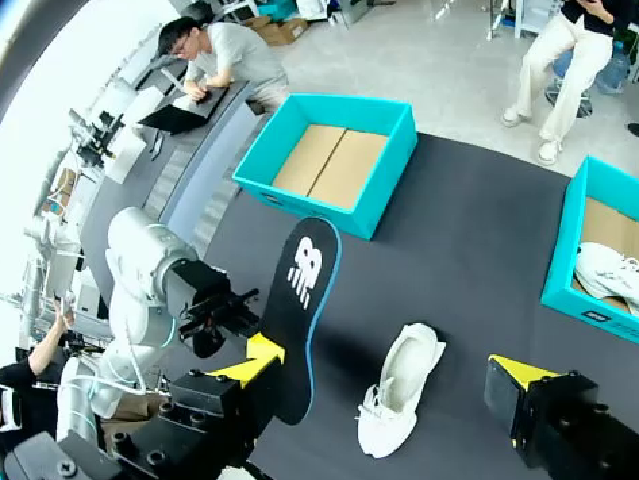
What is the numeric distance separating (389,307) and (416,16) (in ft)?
10.112

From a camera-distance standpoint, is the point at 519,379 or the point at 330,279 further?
the point at 330,279

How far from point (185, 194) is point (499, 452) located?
1.398m

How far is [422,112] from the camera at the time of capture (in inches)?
65.54

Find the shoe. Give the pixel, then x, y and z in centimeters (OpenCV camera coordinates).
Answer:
(399, 391), at (12.6, 26.0, 42.2)

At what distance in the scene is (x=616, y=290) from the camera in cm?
30.6

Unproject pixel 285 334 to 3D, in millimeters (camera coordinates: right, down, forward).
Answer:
(-37, 93, 273)

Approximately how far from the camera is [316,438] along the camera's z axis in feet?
1.729

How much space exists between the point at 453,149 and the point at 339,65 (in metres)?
2.088

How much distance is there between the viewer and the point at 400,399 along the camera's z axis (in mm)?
415

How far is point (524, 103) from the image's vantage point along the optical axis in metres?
1.171

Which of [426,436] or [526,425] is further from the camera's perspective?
[426,436]

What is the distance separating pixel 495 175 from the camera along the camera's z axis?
559 millimetres

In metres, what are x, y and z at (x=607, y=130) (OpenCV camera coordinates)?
(1.842, -0.817, 1.047)

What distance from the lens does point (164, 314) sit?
0.387m

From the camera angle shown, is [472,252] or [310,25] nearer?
[472,252]

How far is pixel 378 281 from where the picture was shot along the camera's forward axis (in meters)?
0.594

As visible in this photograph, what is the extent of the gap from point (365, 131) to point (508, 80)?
1659 mm
